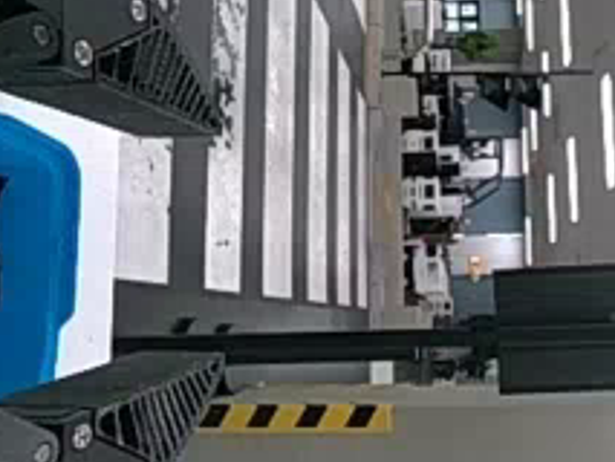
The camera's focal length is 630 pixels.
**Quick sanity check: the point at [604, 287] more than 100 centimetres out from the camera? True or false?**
True

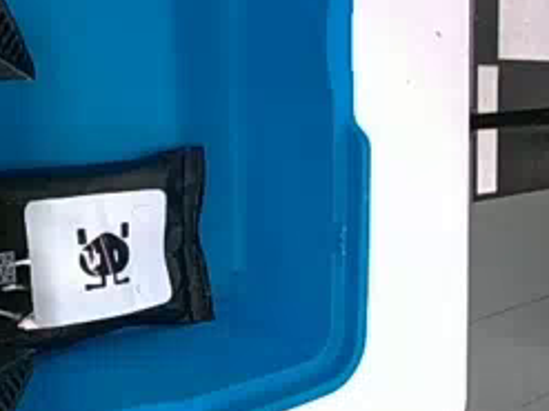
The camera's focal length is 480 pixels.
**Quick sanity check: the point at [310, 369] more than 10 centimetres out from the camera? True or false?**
True

